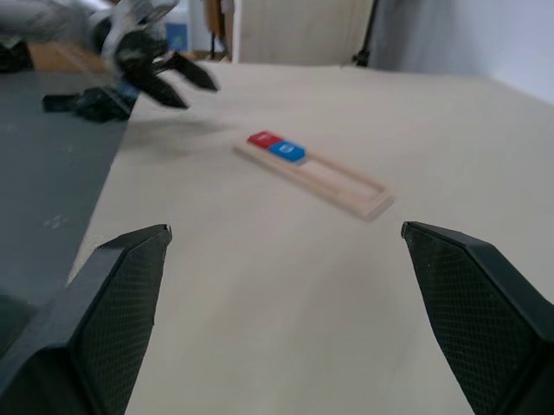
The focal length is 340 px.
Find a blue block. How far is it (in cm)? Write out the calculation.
Position in the image: (287, 150)
Edge pixels: (274, 144), (302, 157)
Apparent size = sqrt((302 - 274)**2 + (157 - 144)**2) = 31 px
Physical size ~ 3.5 cm
Depth = focal length * physical size / apparent size = 340 * 3.5 / 31 = 38.4 cm
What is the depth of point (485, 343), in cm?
6.7
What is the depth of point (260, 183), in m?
0.333
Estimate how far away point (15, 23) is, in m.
0.344
